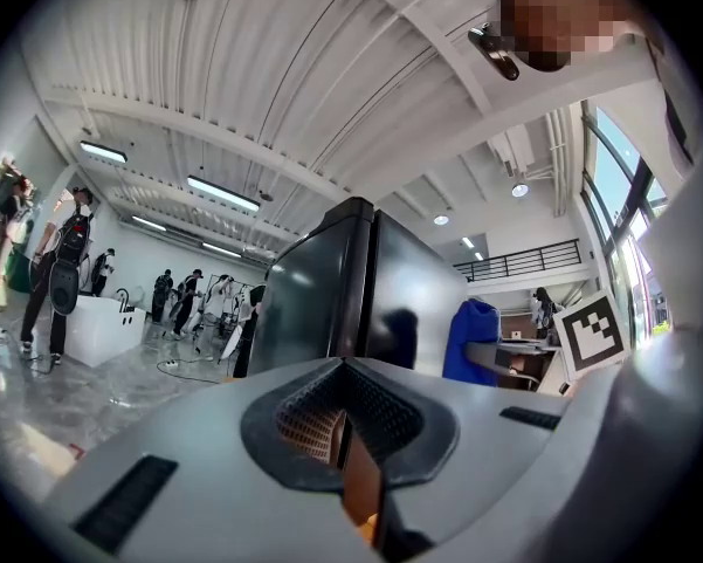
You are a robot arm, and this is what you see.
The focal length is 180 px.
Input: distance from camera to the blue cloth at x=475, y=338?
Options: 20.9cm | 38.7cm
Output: 20.9cm
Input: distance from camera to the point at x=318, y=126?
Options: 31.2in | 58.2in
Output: 58.2in
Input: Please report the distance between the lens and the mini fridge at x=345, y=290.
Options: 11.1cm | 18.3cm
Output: 18.3cm
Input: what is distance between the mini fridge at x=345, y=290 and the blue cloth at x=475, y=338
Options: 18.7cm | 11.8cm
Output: 18.7cm
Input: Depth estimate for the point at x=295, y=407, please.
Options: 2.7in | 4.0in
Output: 2.7in
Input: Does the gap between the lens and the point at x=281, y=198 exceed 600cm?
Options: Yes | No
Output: No
